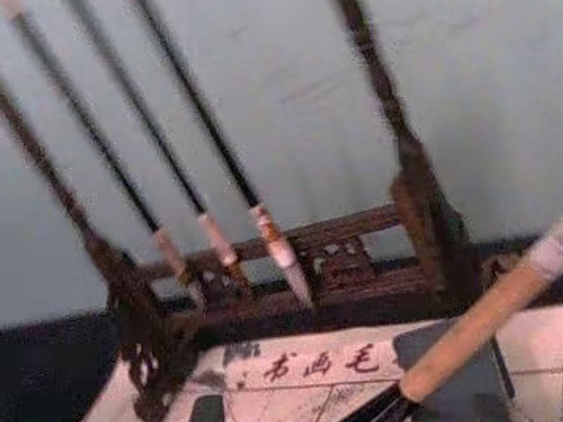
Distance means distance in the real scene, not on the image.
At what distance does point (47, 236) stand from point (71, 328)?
11.4cm

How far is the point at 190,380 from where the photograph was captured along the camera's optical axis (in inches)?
19.73

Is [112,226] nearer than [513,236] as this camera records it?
No

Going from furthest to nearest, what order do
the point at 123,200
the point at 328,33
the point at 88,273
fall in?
1. the point at 88,273
2. the point at 123,200
3. the point at 328,33

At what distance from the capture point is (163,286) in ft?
2.127

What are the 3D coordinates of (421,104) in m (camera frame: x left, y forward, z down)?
(-0.100, 0.438, -0.076)

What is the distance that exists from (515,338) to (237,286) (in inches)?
7.42

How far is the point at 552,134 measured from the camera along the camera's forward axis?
1.349 ft

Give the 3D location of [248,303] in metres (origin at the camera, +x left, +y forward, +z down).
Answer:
(0.023, 0.438, 0.065)

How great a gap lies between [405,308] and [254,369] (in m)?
0.125

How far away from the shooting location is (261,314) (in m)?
0.435

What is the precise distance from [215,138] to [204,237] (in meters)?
0.252

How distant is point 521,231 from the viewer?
46.2 cm

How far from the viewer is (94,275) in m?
0.706

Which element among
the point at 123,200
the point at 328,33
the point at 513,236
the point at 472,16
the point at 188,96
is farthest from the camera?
the point at 123,200

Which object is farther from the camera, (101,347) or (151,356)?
(101,347)

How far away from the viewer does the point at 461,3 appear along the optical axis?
1.275 feet

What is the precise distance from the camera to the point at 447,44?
1.335 ft

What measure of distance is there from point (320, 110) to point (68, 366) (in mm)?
386

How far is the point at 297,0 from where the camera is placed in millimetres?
432

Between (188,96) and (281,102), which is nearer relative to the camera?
(188,96)

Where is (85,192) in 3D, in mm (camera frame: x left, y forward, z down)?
(197, 635, -19)

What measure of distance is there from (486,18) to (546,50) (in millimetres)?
43
